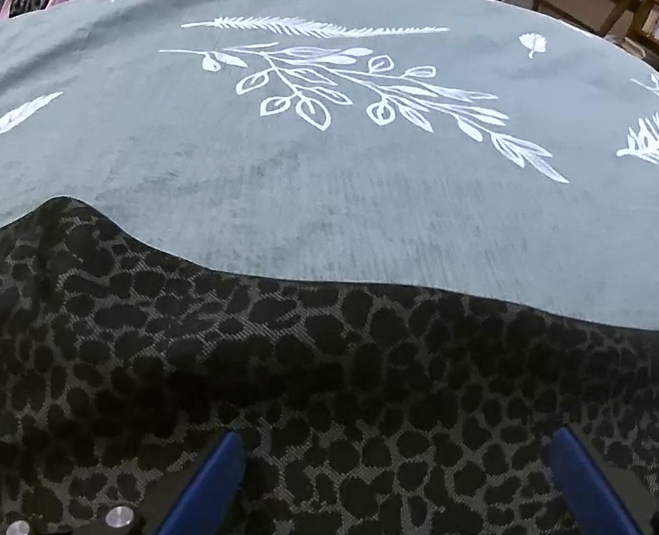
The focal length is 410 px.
How much further from the camera does pixel (629, 100) appear to be than pixel (484, 174)?
20.2 cm
Can you tell how far pixel (187, 211) is from the camera?
20.0 cm
Now find how far pixel (187, 211) is from pixel (245, 134).
7.7 cm
Need depth of pixel (404, 118) from the camera.
29.0 cm
